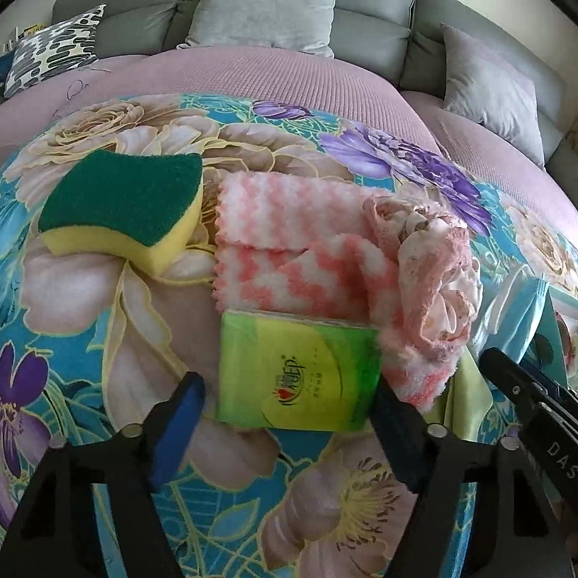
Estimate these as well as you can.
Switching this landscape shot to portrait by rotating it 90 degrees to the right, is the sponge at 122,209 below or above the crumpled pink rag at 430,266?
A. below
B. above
B.
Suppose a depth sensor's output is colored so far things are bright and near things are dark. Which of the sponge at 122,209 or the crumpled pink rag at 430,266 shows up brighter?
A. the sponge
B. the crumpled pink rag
A.
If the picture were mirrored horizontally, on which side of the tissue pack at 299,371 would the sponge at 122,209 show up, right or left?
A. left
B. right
B.
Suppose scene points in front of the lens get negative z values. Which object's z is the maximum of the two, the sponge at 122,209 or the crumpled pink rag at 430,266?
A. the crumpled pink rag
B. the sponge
A.
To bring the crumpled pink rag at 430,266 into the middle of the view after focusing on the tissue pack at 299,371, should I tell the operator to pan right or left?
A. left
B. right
B.
